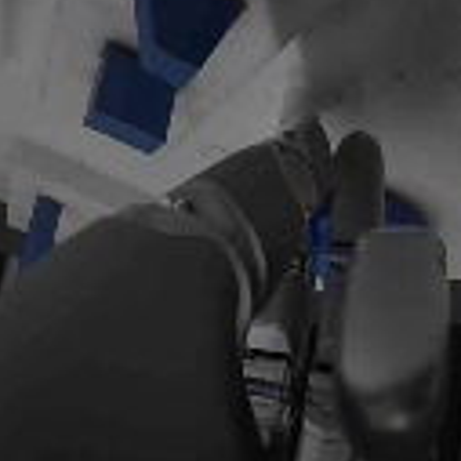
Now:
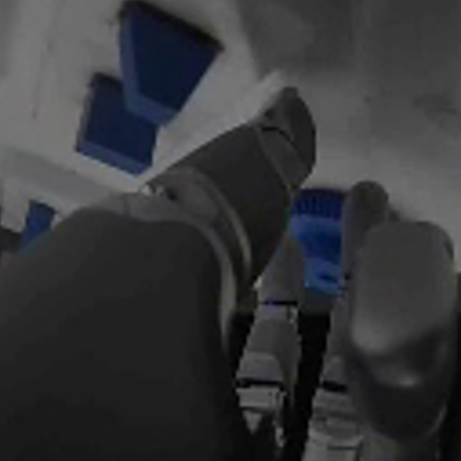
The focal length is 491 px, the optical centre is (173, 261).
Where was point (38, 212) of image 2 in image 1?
[44, 205]
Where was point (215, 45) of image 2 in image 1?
[237, 0]
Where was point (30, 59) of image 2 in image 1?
[38, 31]
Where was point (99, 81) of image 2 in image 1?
[111, 49]
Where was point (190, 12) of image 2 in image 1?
out of view
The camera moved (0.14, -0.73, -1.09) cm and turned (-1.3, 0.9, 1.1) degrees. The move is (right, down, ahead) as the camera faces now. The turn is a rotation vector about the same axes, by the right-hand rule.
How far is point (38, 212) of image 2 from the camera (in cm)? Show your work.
Match in image 1: (44, 205)
Lens distortion: too large to triangulate
Depth by eye ≈ 28.0 cm
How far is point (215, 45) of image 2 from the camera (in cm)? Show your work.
Match in image 1: (237, 0)
Lens distortion: too large to triangulate
Depth by eye ≈ 11.3 cm
